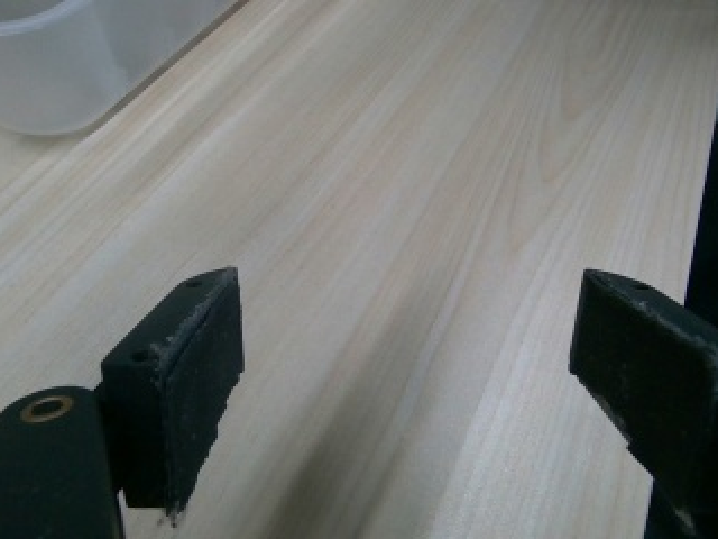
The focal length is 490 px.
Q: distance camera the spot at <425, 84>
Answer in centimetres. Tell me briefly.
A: It's 21.5 cm away.
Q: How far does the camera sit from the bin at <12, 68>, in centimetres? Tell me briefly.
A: Approximately 13.0 cm.
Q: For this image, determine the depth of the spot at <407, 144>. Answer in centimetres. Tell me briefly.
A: Roughly 19.8 cm.
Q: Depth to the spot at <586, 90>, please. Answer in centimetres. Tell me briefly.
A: I'd say 23.4 cm.
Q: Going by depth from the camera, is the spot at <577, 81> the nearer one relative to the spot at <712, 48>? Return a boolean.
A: True
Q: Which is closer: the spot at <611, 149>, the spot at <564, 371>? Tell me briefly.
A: The spot at <564, 371> is closer.
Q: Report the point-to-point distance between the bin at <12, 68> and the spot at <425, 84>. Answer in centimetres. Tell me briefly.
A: Roughly 15.1 cm in a straight line.
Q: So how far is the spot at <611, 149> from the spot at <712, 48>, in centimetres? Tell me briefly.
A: That's roughly 12.4 cm.
